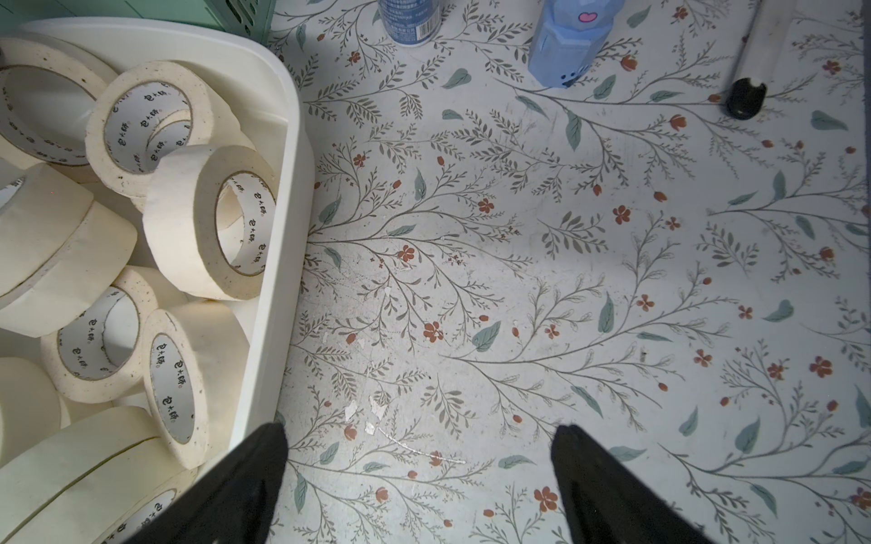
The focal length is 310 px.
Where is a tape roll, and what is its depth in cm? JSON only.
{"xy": [195, 359], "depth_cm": 20.6}
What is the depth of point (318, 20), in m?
0.352
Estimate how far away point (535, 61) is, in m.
0.306
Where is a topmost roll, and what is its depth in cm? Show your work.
Position in the image: (131, 134)
Opposite edges: (87, 155), (219, 96)
Span in the image = √((219 - 87)² + (155 - 96)²) = 145 px
Actual span ≈ 12.1 cm
Distance from the camera = focal length × actual span / span in the image = 310 × 12.1 / 145 = 25.9 cm
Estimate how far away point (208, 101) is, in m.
0.257
